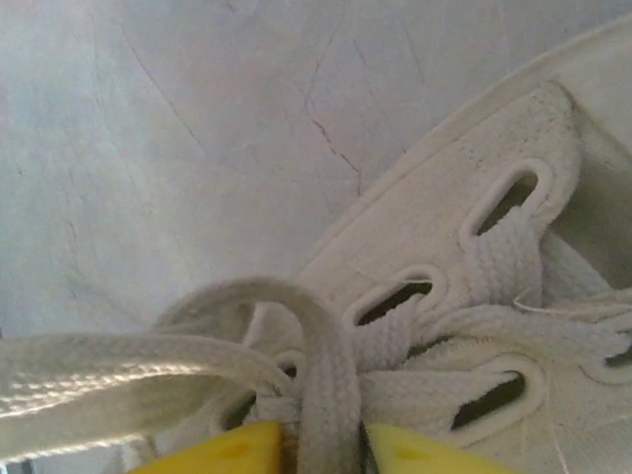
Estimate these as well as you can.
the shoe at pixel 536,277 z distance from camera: 9.9 centimeters.
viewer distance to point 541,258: 10.1 centimeters.
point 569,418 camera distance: 9.5 centimeters.
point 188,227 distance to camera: 22.5 centimeters.
